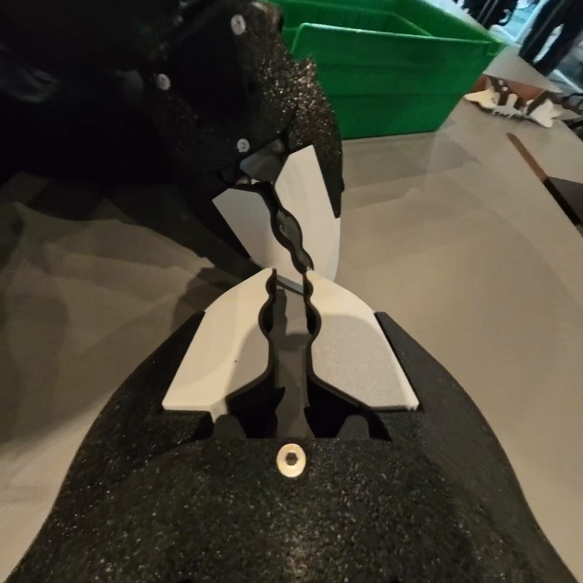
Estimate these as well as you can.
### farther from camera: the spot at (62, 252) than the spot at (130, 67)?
Yes.

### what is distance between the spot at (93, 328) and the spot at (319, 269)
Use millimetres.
145 millimetres.

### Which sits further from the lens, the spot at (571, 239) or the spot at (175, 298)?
The spot at (571, 239).

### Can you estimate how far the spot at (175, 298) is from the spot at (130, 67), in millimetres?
131 millimetres.

